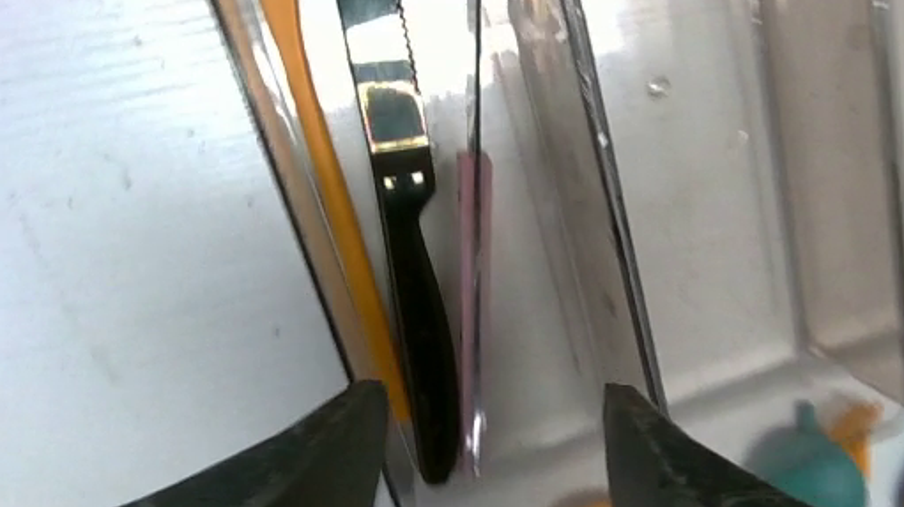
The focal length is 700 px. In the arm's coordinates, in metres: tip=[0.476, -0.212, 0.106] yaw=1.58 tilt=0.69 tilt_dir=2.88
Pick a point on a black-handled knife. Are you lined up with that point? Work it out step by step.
Black-handled knife: at (418, 288)
Going straight down, the gripper lands at: (448, 315)
Error right in the picture ≈ -0.010 m
Error up in the picture ≈ 0.009 m
Picture right, in the arm's axes = (cos(yaw), sin(yaw)) = (cos(1.58), sin(1.58)) = (-0.009, 1.000)
Picture up, in the arm's axes = (-sin(yaw), cos(yaw)) = (-1.000, -0.009)
Move = error right · picture right + error up · picture up = -0.010 · (-0.009, 1.000) + 0.009 · (-1.000, -0.009) = (-0.009, -0.010) m
Goal = tip + move = (0.476, -0.212) + (-0.009, -0.010) = (0.467, -0.222) m
Length of the move = √((-0.009)² + (-0.010)²) = 0.013 m
Lined up (within 0.02 m)? 0.013 < 0.02, so yes
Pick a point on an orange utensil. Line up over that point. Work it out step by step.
Orange utensil: at (305, 105)
Going straight down, the gripper lands at: (448, 315)
Error right in the picture ≈ -0.041 m
Error up in the picture ≈ 0.067 m
Picture right, in the arm's axes = (cos(yaw), sin(yaw)) = (cos(1.58), sin(1.58)) = (-0.009, 1.000)
Picture up, in the arm's axes = (-sin(yaw), cos(yaw)) = (-1.000, -0.009)
Move = error right · picture right + error up · picture up = -0.041 · (-0.009, 1.000) + 0.067 · (-1.000, -0.009) = (-0.067, -0.042) m
Goal = tip + move = (0.476, -0.212) + (-0.067, -0.042) = (0.409, -0.254) m
Length of the move = √((-0.067)² + (-0.042)²) = 0.079 m
Lined up before moving (within 0.02 m)? 0.079 ≥ 0.02, so no
